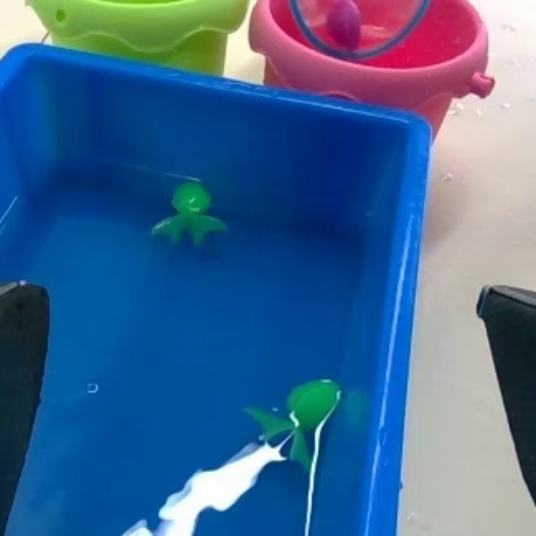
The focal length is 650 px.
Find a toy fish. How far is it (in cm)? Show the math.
Location: (190, 200)
Opposite edges: (158, 233), (211, 202)
Span in pixels = √((211 − 158)² + (233 − 202)²) = 61 px
Actual span ≈ 3.0 cm
Depth = focal length × actual span / span in pixels = 650 × 3.0 / 61 = 32.0 cm
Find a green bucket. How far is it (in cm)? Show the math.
Location: (88, 14)
Opposite edges: (35, 9), (246, 9)
Span in pixels = 246 − 35 = 211 px
Actual span ≈ 10.5 cm
Depth = focal length × actual span / span in pixels = 650 × 10.5 / 211 = 32.3 cm
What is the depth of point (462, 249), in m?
0.354
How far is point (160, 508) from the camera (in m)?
0.233
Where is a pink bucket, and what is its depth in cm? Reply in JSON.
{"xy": [451, 71], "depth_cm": 29.8}
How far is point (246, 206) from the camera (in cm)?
32.4
